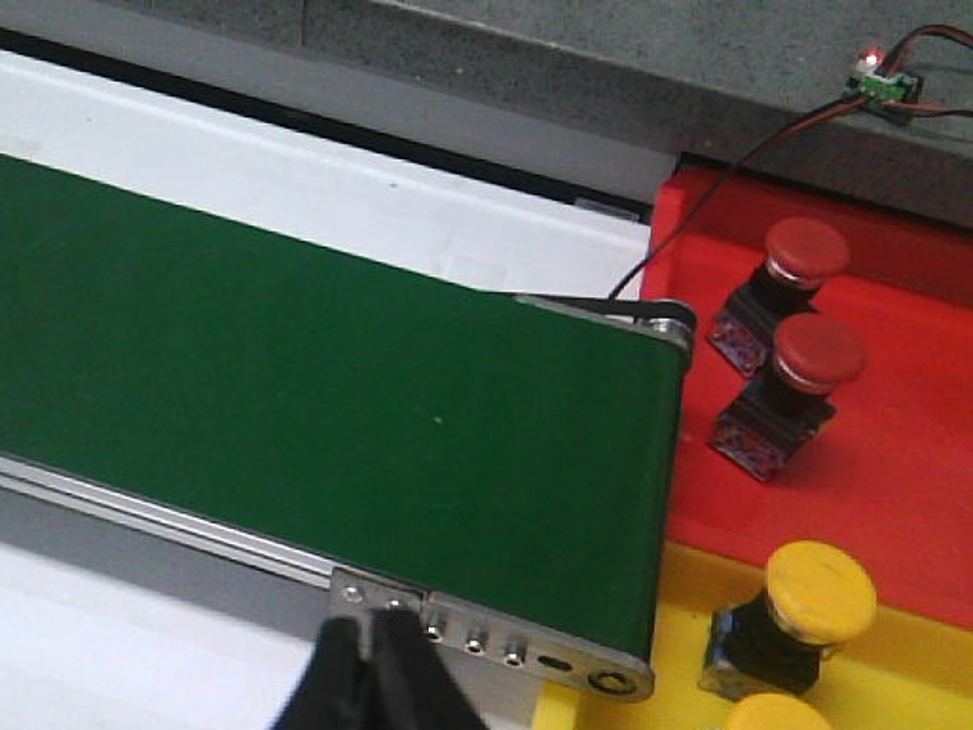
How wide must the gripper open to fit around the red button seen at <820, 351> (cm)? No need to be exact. 4 cm
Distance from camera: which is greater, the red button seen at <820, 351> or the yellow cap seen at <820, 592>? The red button
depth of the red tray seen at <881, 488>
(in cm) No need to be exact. 44 cm
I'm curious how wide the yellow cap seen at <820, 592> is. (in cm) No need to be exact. 4 cm
